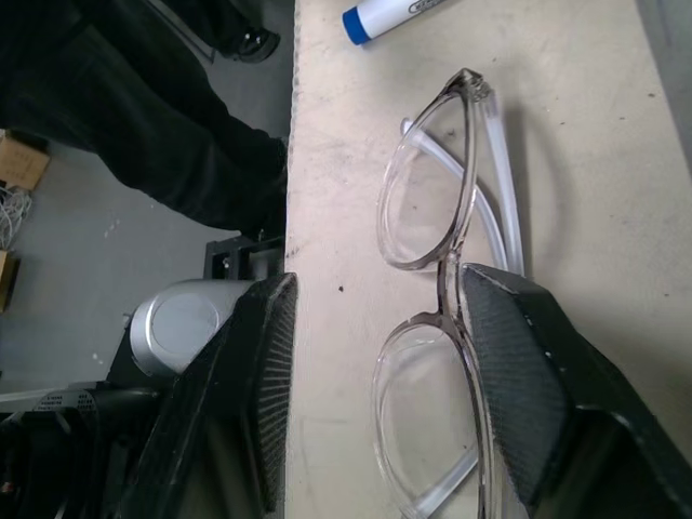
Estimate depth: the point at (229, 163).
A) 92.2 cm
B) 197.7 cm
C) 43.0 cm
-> A) 92.2 cm
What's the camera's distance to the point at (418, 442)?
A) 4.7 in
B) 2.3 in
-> A) 4.7 in
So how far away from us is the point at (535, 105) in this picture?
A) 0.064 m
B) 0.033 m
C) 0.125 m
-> C) 0.125 m
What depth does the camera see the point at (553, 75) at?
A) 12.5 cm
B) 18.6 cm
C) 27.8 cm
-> A) 12.5 cm
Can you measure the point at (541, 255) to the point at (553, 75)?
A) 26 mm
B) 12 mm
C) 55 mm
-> C) 55 mm
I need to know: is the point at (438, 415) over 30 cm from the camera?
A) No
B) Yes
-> A) No
